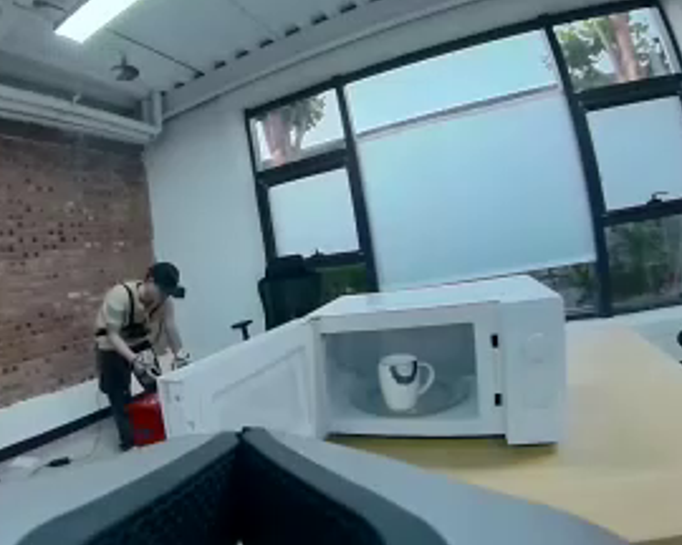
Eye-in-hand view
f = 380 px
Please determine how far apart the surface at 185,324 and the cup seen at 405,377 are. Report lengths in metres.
Approximately 3.20 metres.

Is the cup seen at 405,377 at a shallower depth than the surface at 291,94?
yes

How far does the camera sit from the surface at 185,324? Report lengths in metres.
Roughly 3.46 metres.

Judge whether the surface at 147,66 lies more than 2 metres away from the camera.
yes

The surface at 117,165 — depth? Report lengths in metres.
It's 3.06 metres away.

